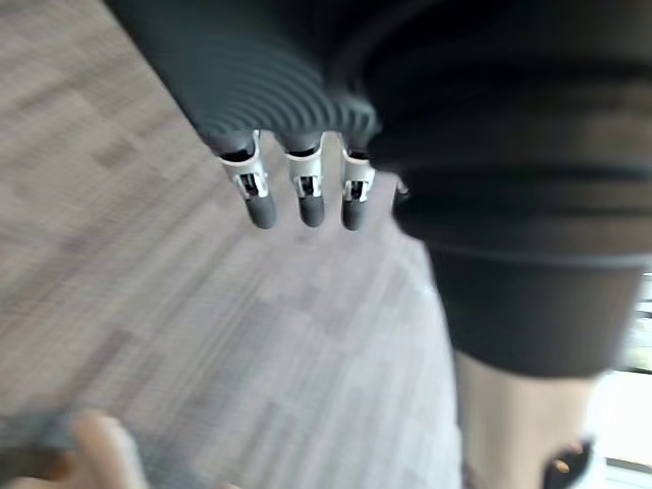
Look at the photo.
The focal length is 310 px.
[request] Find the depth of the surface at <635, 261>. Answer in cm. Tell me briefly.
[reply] Approximately 4.7 cm.
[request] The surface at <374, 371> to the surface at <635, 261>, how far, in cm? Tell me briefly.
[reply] 105.7 cm
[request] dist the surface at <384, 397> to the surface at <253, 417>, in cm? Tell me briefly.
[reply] ~53.5 cm
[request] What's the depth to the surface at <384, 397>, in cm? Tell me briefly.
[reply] 105.9 cm or so.
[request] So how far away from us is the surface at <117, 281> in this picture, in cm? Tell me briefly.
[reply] Roughly 51.9 cm.
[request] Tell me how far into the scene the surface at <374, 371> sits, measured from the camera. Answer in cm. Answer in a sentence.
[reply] It's about 102.7 cm away.
